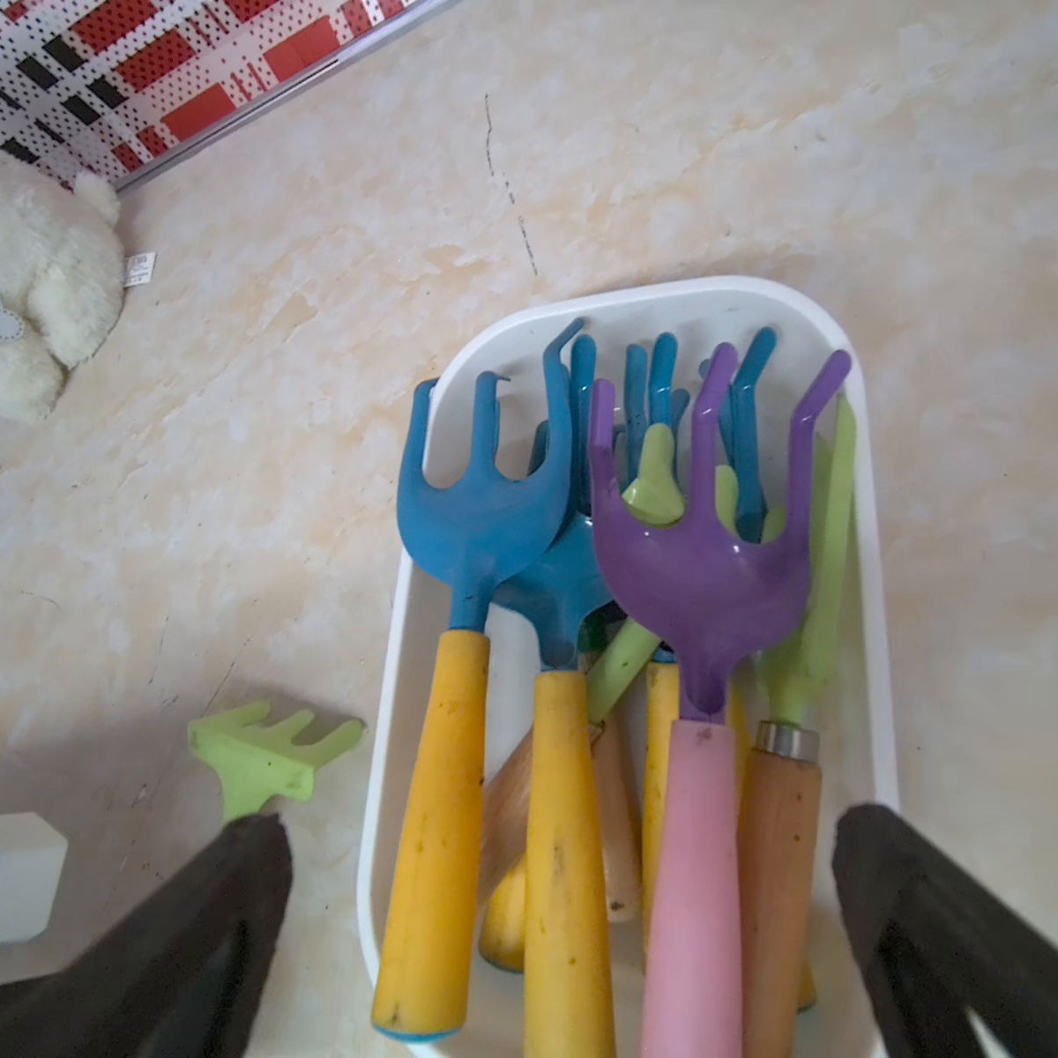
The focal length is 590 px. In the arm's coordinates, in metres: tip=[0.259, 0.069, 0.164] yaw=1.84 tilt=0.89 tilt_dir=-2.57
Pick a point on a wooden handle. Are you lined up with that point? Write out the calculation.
Wooden handle: pixel (417, 994)
Spot straight below the gripper: (655, 822)
Gap right in the picture ≈ -0.060 m
Gap up in the picture ≈ -0.038 m
Picture right, in the arm's axes = (cos(yaw), sin(yaw)) = (cos(1.84), sin(1.84)) = (-0.266, 0.964)
Picture up, in the arm's axes = (-sin(yaw), cos(yaw)) = (-0.964, -0.266)
Move = gap right * picture right + gap up * picture up = -0.060 * (-0.266, 0.964) + (-0.038) * (-0.964, -0.266) = (0.053, -0.048) m
Goal = tip + move = (0.259, 0.069) + (0.053, -0.048) = (0.312, 0.021) m
Length of the move = sqrt(0.053^2 + (-0.048)^2) = 0.072 m
Lined up (within 0.02 m)? 0.072 >= 0.02, so no
